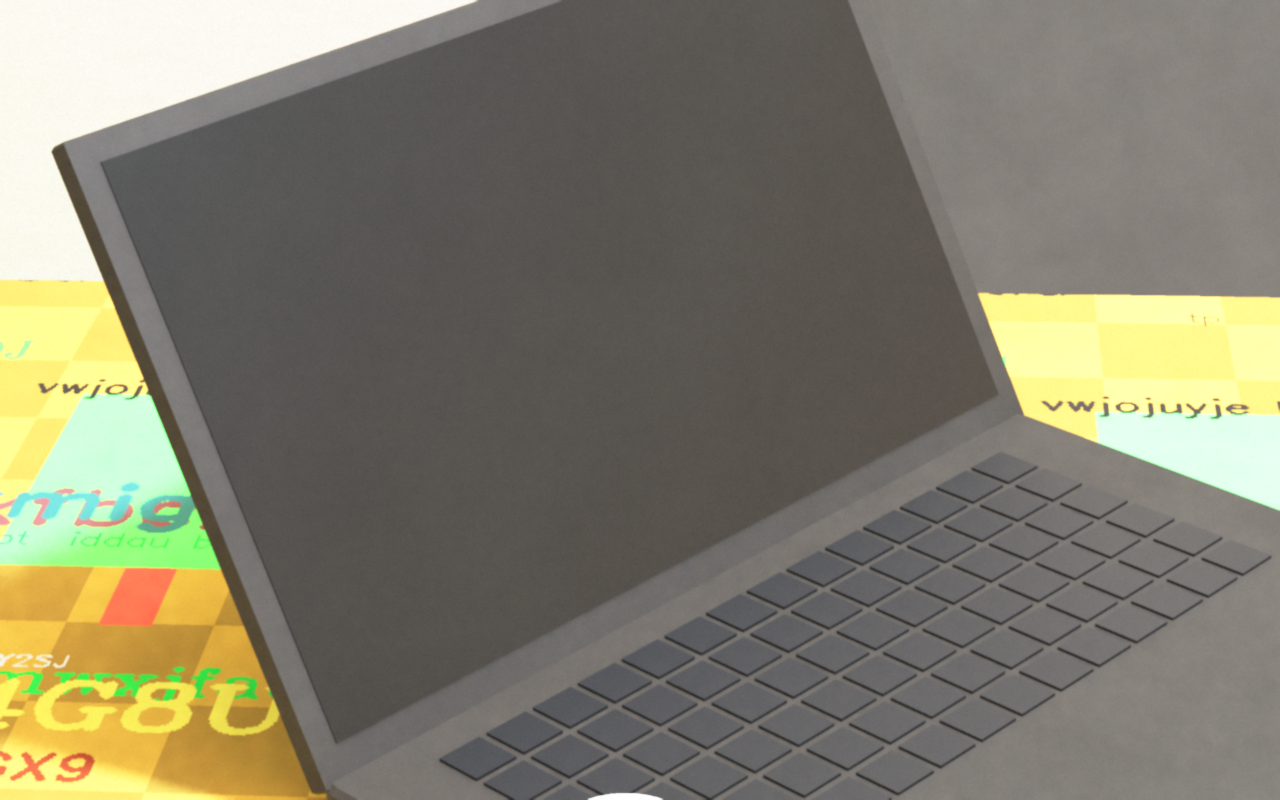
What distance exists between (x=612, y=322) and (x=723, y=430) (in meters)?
0.054

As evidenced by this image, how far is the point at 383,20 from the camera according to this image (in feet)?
13.679

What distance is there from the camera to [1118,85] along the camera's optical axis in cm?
237.9

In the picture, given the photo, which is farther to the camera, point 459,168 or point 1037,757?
point 459,168

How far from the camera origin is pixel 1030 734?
3.014 feet

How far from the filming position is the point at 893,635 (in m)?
0.970

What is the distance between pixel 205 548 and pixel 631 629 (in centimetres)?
16.6

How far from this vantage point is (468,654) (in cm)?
94.2

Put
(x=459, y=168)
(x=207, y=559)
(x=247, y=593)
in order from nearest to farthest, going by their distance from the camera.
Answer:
(x=247, y=593) → (x=459, y=168) → (x=207, y=559)

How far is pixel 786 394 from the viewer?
3.413 ft

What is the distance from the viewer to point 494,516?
0.957 meters

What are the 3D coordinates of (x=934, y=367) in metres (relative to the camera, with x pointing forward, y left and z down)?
(1.085, -0.102, -0.011)

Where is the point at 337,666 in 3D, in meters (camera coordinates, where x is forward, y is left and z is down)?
(0.912, 0.088, 0.078)

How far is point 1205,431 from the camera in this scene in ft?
3.670

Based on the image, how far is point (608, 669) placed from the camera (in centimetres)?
95.6

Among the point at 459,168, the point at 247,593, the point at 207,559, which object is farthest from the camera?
the point at 207,559

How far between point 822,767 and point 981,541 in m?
0.147

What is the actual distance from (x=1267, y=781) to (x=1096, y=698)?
6.3cm

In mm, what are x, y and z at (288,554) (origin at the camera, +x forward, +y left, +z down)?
(908, 102, 45)

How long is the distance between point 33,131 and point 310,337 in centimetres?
299.1

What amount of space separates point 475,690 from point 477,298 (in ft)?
0.400

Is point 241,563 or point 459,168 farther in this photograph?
point 459,168
